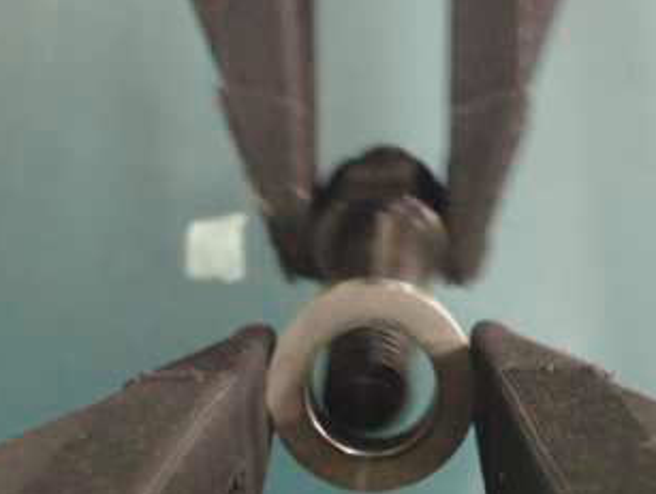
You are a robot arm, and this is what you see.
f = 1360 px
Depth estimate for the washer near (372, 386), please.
0.158 m

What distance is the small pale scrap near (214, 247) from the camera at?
0.266 m

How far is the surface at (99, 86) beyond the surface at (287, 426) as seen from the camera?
0.130 m

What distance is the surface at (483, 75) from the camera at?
0.163 m

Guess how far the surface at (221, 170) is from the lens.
0.278 m

